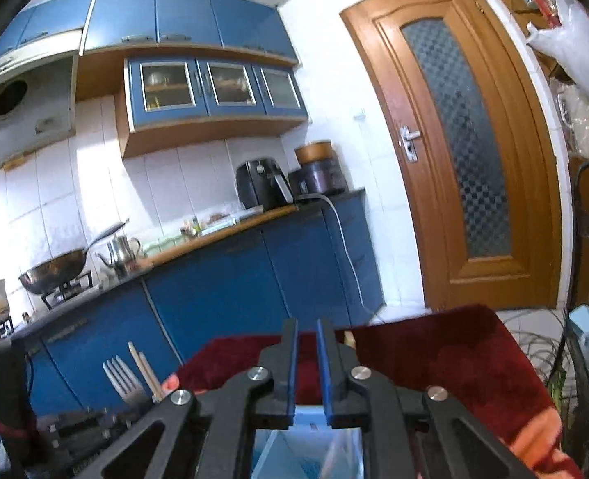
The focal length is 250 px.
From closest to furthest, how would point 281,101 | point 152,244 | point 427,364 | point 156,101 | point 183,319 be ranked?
point 427,364, point 183,319, point 156,101, point 152,244, point 281,101

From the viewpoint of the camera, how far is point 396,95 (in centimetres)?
104.5

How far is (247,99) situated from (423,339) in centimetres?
132.1

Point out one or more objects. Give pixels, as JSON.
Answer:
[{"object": "fork", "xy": [123, 377]}]

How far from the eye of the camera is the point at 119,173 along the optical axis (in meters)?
0.994

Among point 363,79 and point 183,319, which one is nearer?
point 183,319

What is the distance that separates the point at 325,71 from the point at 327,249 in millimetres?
1126

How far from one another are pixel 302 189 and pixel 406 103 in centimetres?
74.6

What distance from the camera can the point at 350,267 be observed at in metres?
1.332

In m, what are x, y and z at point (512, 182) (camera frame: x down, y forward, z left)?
(-0.303, 0.830, -1.020)

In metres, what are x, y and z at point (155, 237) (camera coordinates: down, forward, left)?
(-0.020, 1.106, 0.683)

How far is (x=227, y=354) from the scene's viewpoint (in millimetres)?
434

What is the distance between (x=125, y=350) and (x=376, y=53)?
1652 mm

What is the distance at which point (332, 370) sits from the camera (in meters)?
0.078

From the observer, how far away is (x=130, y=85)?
2.491 feet

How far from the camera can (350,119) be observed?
4.442 ft

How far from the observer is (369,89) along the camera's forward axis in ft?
3.940
